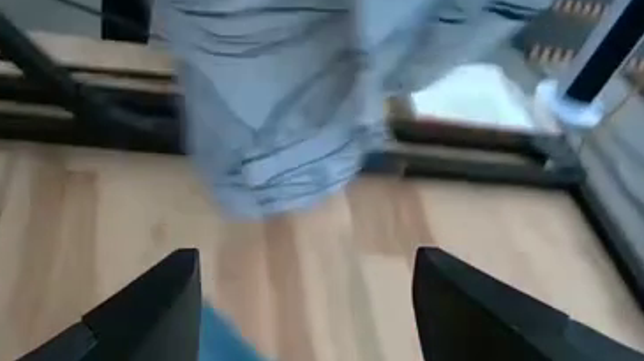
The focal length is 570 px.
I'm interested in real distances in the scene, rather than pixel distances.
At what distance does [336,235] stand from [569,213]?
275 millimetres

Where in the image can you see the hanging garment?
(330,16)

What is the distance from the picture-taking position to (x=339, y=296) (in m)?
0.481

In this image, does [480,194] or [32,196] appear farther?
[480,194]

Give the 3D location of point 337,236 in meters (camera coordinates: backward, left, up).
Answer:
(-0.527, -0.013, -0.051)

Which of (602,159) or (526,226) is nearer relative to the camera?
(526,226)

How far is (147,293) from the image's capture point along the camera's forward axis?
3.16 inches

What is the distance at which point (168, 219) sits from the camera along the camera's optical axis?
0.483 meters

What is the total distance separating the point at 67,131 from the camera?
0.502 meters

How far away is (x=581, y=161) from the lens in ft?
2.252

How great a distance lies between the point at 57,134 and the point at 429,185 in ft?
1.231

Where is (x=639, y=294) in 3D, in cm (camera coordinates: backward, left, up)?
(-57.9, -29.7, -10.8)

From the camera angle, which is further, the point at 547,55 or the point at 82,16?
the point at 547,55

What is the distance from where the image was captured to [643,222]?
223.5cm

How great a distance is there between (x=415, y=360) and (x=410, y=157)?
0.750ft

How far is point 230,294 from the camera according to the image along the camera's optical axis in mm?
450

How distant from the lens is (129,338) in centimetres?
6.6

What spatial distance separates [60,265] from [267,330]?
0.551 feet
